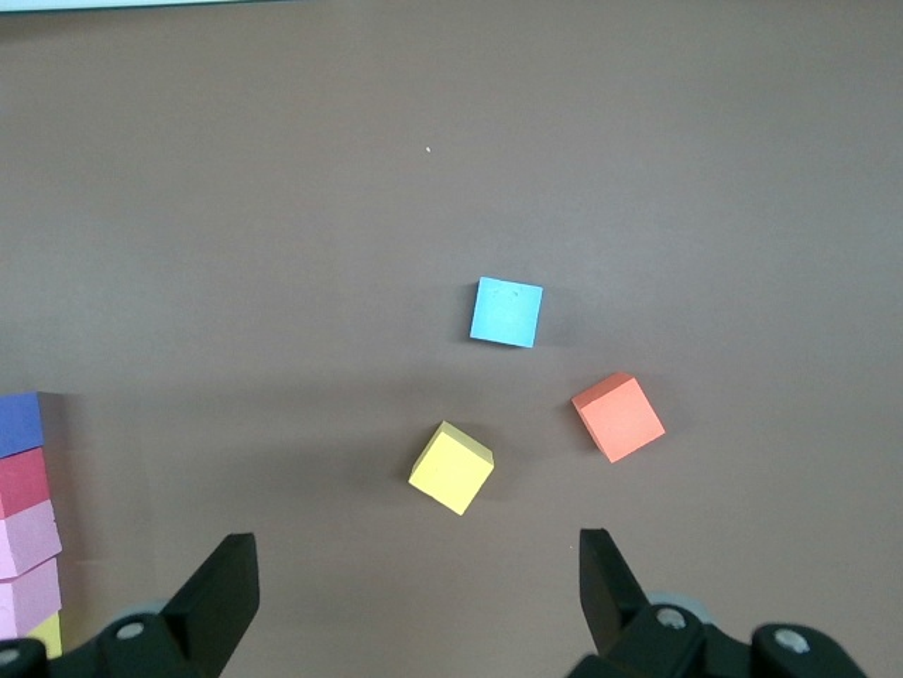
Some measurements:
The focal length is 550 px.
[INFO] width of the blue block at x=505, y=314 in scene: 0.061 m
[INFO] distance from camera to the orange cube at x=618, y=417: 0.532 m
[INFO] 3D distance between the yellow block at x=456, y=465 and the purple block at x=30, y=596: 0.468 m
